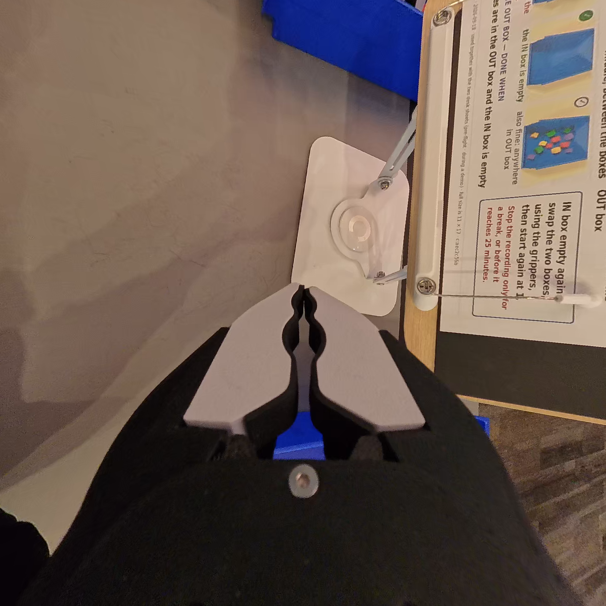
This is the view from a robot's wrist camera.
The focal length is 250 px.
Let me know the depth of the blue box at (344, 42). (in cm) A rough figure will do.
31
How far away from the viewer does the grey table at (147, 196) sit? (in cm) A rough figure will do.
26
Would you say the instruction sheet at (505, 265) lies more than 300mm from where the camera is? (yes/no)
no
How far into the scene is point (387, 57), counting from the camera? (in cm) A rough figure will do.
33
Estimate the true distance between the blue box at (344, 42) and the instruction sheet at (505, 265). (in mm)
339
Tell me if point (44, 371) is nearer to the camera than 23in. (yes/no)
yes
